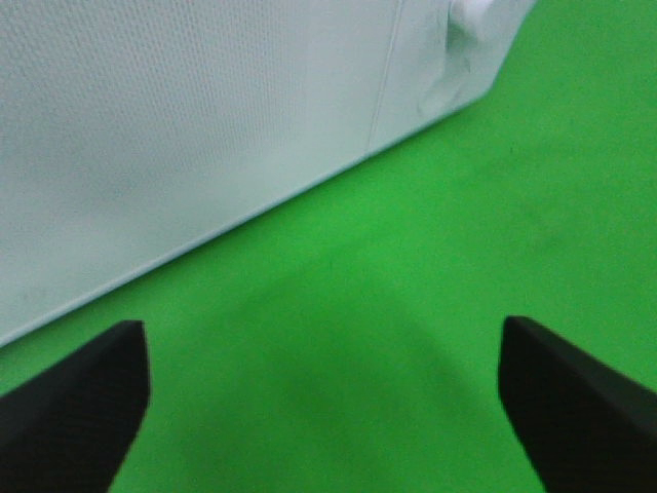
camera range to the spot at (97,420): 0.10 m
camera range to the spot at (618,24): 0.37 m
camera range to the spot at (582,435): 0.09 m
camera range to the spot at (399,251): 0.27 m
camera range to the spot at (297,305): 0.25 m
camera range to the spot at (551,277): 0.26 m
